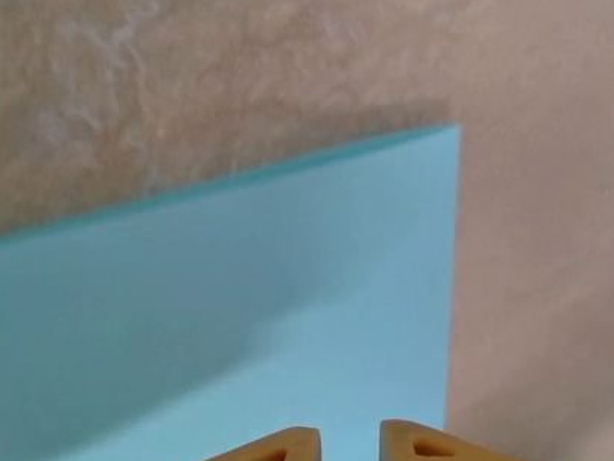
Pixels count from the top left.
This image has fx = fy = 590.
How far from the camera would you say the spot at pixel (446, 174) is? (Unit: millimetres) 129
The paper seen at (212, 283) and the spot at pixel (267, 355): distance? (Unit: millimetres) 22
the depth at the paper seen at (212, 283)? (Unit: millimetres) 104
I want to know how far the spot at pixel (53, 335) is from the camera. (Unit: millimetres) 91
